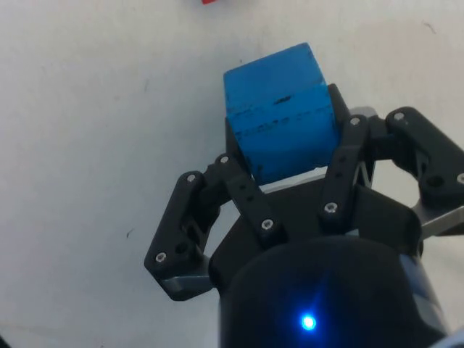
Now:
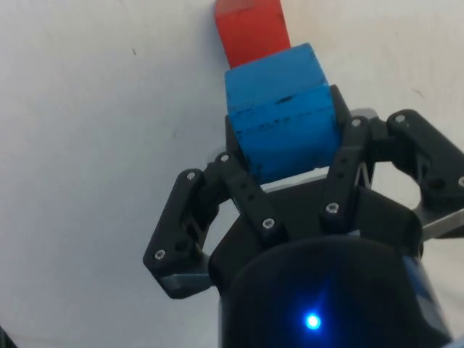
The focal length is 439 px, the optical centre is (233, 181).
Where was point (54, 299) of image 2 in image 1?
[32, 280]
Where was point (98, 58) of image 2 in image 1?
out of view
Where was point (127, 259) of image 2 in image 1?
[107, 235]
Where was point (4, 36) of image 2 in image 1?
out of view
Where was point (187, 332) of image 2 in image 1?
[179, 316]
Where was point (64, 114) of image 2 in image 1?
[19, 64]
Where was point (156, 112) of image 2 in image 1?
[123, 58]
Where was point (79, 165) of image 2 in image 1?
[42, 126]
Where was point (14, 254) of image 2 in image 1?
out of view
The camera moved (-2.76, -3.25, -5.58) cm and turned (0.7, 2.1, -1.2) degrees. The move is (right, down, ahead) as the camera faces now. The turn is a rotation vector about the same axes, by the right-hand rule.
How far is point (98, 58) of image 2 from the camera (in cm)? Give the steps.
In image 1: out of view, so can't triangulate
Depth by eye ~ 38.2 cm
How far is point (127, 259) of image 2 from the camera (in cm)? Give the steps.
In image 1: (107, 235)
Lens distortion: small
With the camera's turn undone = (107, 235) rotated by (-0.7, -2.1, 1.2) degrees = (88, 238)
Shift in x = 88 - 127 = -39 px
Pixels from centre = 88 - 233 = -145 px
Depth = (focal length * move right - pixels from centre * move ahead) / shift = (439 * (-2.76) - (-145) * (-5.58)) / (-39) = (-1211.64 - 809.1) / (-39) = -2020.74 / (-39) = 51.8 cm
